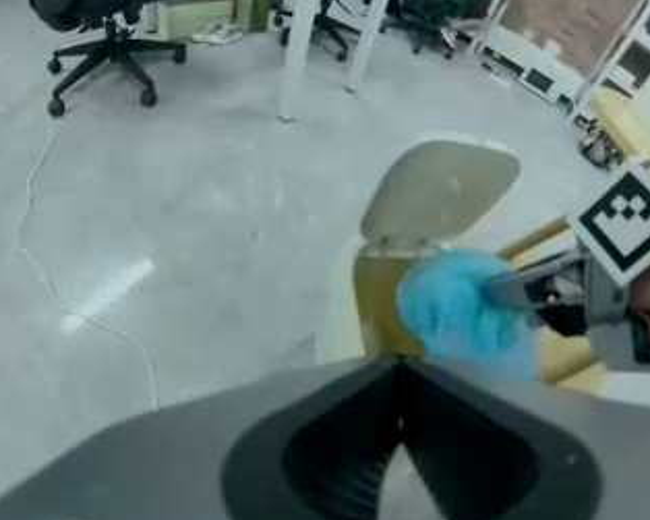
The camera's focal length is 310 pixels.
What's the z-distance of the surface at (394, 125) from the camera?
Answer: 54.8 inches
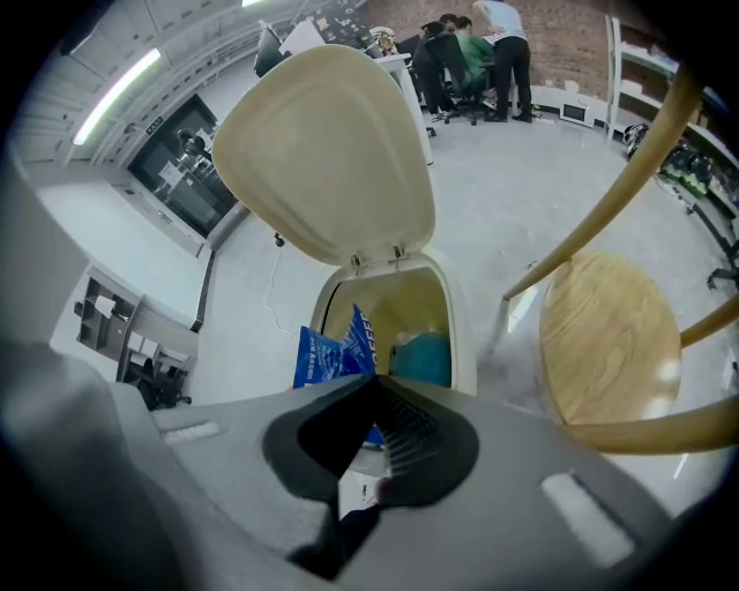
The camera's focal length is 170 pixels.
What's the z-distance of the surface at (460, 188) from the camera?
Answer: 33.4 inches
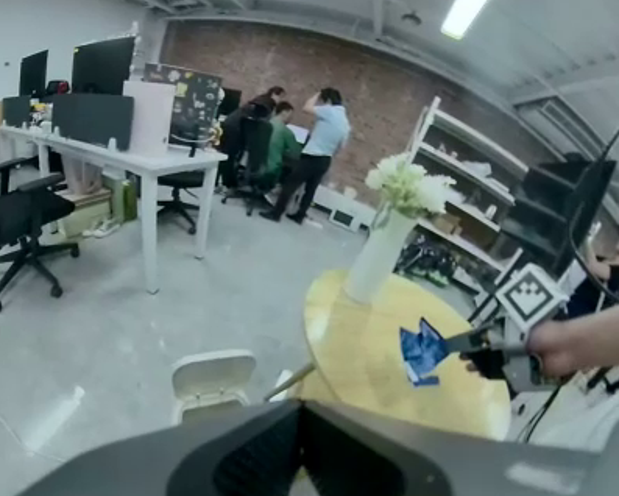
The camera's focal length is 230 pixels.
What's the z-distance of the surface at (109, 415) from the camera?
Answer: 23.0 inches
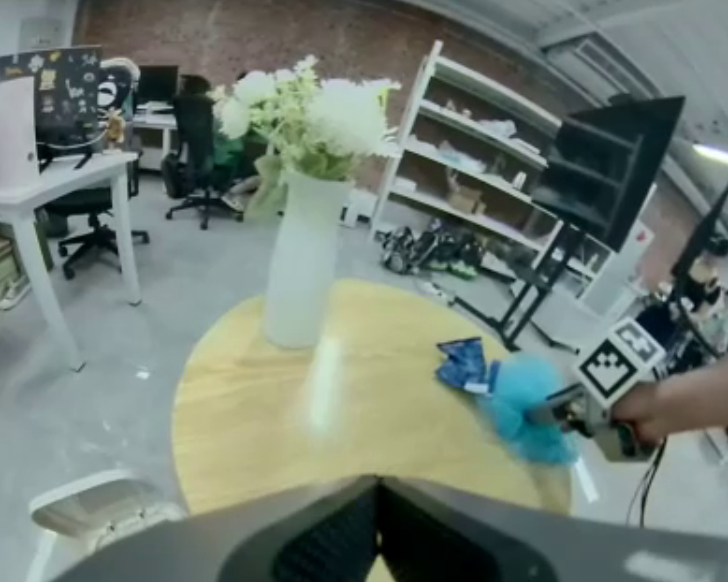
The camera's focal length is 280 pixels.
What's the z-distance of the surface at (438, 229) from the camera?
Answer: 111.2 inches
